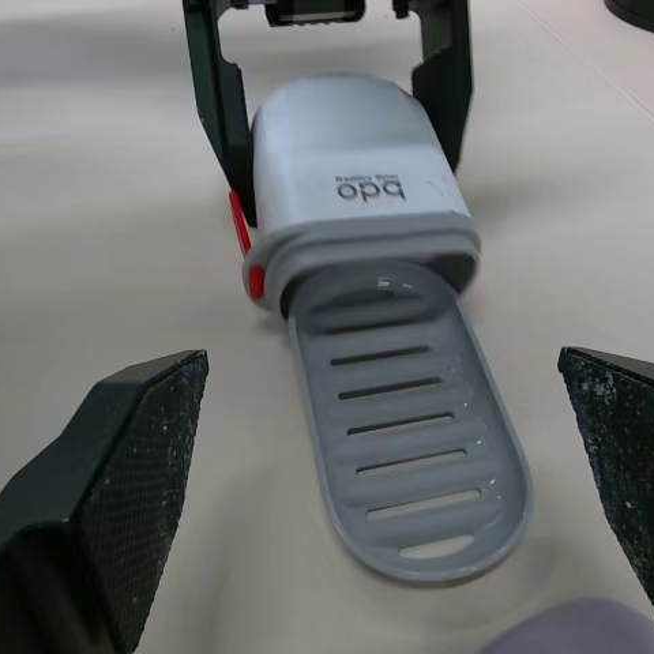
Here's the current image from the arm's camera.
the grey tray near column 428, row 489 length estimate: 7.8 centimeters
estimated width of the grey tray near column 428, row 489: 5.0 centimeters
